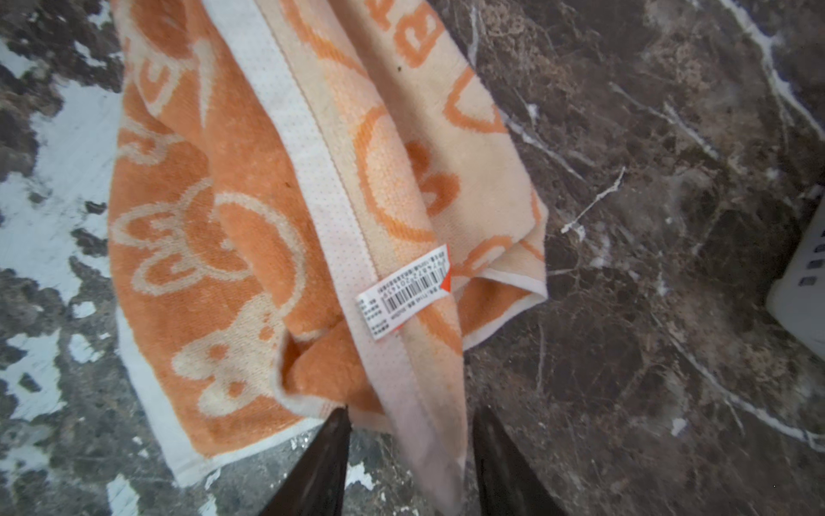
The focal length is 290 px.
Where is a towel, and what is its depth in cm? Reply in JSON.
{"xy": [316, 151], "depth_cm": 9.5}
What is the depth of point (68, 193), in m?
0.139
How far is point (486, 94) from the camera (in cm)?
13.0
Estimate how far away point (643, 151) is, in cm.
17.4
